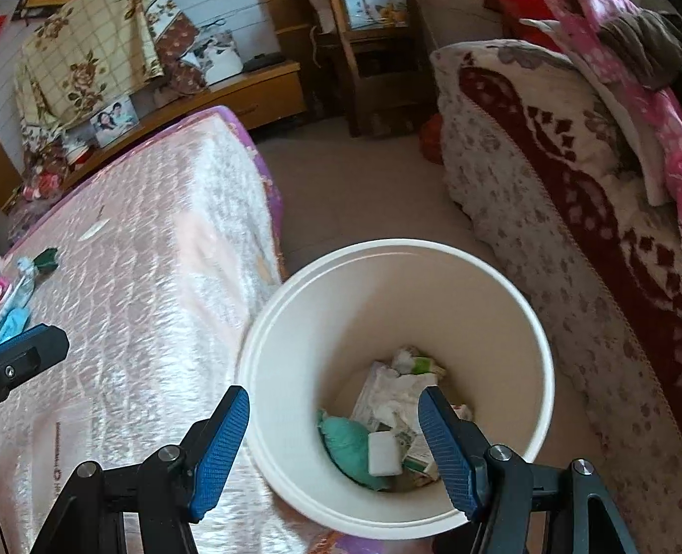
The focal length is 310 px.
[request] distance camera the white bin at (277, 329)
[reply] 27.9 centimetres.
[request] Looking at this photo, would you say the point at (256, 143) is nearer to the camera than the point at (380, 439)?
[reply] No.
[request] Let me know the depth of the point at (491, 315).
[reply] 27.6 centimetres.
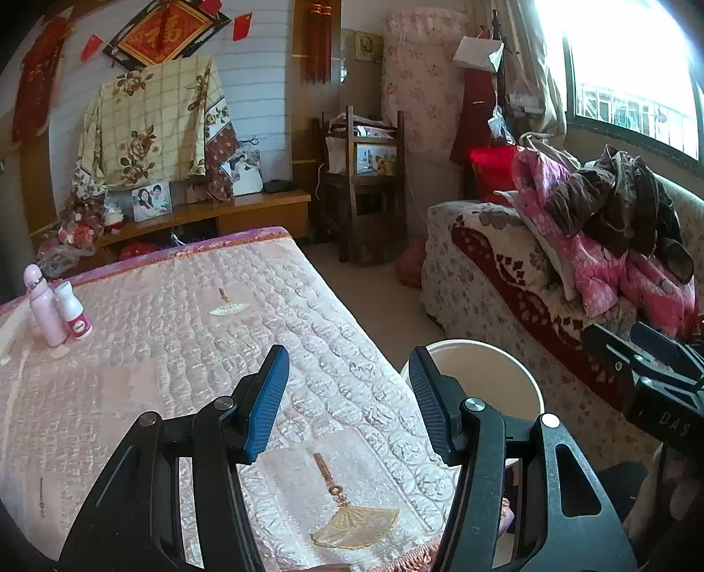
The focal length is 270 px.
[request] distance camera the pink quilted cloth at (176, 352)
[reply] 32.7 centimetres.
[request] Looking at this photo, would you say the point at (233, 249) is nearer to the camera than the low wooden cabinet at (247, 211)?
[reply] Yes.
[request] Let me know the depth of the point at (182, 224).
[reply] 126.3 centimetres.
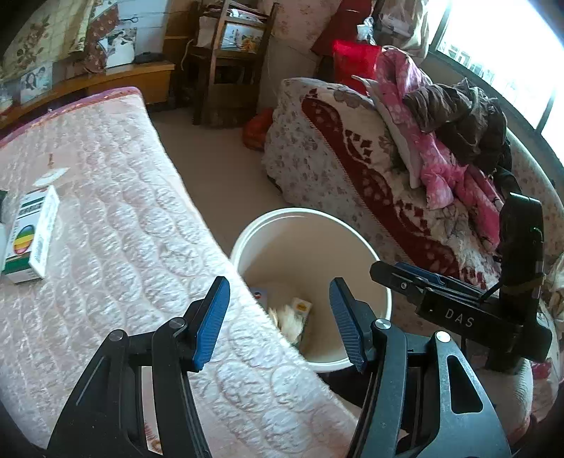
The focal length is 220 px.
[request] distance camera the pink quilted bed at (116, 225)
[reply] 16.5 centimetres.
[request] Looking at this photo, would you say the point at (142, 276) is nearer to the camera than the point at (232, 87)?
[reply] Yes.
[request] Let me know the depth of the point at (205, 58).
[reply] 89.2 centimetres.
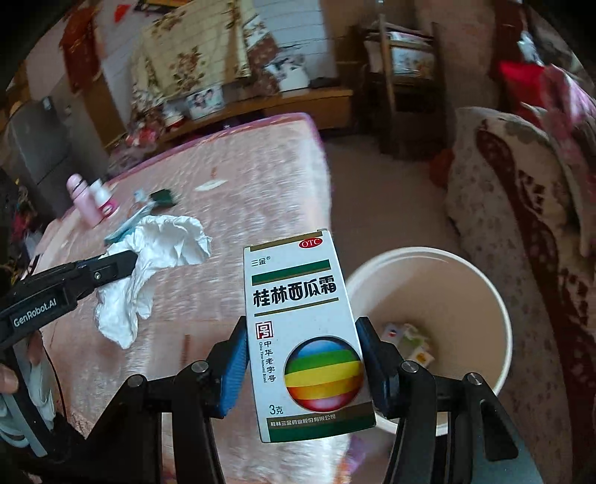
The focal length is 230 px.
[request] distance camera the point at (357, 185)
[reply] 105.8 centimetres.
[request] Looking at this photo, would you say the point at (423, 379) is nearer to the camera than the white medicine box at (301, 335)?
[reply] Yes.
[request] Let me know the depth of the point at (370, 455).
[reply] 37.1 centimetres.
